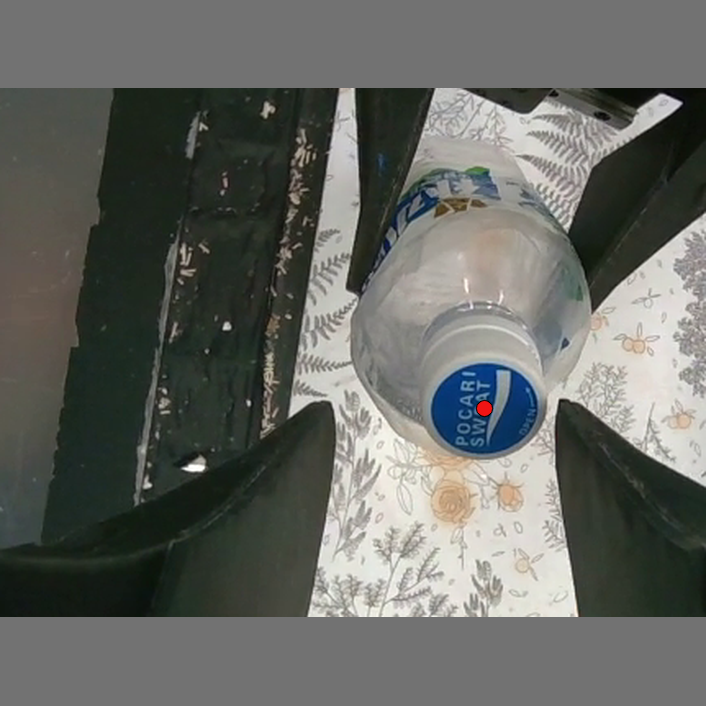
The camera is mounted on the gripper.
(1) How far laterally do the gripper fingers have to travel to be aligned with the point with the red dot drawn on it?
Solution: 0.9 cm to the right
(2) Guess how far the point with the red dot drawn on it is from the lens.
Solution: 14.6 cm
